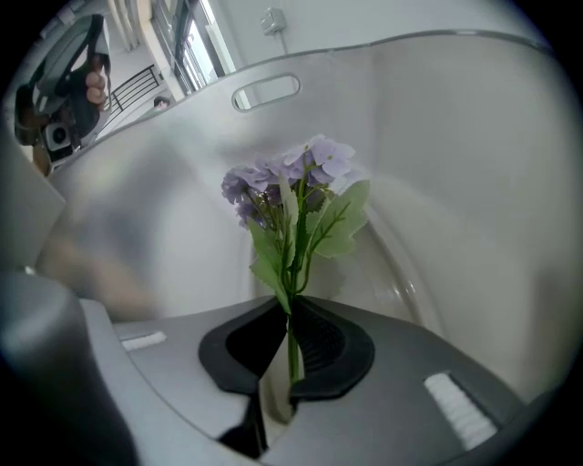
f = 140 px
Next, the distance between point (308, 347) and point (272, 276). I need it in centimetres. The distance separating point (308, 347) and point (272, 276) is roughly 6.0 cm.
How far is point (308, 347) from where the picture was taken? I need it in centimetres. In this image, the depth of point (308, 347) is roughly 8.2 cm.
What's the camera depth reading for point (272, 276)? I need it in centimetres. Measured from the camera, point (272, 276) is 9.6 cm away.
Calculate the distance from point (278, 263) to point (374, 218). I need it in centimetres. Going straight from point (278, 263) to point (374, 218) covers 19.0 cm.
